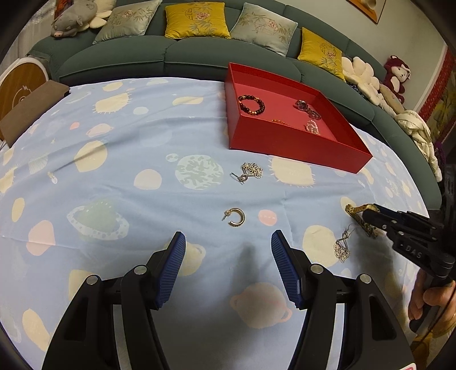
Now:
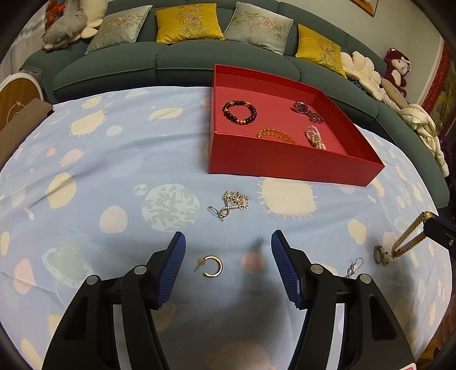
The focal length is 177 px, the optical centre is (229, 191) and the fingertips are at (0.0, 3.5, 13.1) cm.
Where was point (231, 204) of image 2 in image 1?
[248, 172]
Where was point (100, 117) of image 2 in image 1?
[125, 98]
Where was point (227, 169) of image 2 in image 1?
[244, 146]
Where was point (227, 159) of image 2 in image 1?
[245, 139]
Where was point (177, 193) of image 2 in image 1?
[204, 162]
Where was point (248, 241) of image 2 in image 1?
[263, 200]
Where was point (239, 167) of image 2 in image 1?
[254, 146]
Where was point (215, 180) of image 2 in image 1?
[234, 154]
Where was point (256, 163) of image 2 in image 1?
[268, 144]
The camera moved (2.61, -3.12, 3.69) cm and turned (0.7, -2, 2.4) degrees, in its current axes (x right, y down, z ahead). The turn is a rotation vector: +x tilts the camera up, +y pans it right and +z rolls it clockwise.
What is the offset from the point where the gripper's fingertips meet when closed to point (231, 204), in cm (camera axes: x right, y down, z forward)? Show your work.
In image 1: (248, 172)
Lens distortion: small
With the camera's turn undone = (248, 172) rotated by (-0.7, 2, -2.4) degrees = (253, 173)
Parallax in y = 173 - 204 = -31 px
Pixels from centre = 173 - 191 = -18 px
Depth = (focal length * move down - pixels from centre * move ahead) / parallax = (177 * (-3.12) - (-18) * 3.69) / (-31) = (-552.24 - (-66.42)) / (-31) = -485.82 / (-31) = 15.7 cm
Right of the camera = (x - centre x) * depth / focal length = (231 - 229) * 15.7 / 177 = 0.2 cm
Down from the camera = (y - centre y) * depth / focal length = (204 - 191) * 15.7 / 177 = 1.2 cm
From the fingertips = (right, down, depth) - fingertips = (0.2, 1.2, 15.7) - (0.0, 3.5, 13.1) = (0.2, -2.3, 2.6) cm
Between the fingers? no
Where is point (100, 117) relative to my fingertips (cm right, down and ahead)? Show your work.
In image 1: (125, 98)
Lens distortion: too large to triangulate
Depth by eye: about 20.7 cm
Right of the camera: about -20.3 cm
Down from the camera: about -11.8 cm
From the fingertips = (right, down, depth) - fingertips = (-20.3, -11.8, 20.7) - (0.0, 3.5, 13.1) = (-20.3, -15.3, 7.6) cm
Between the fingers? no
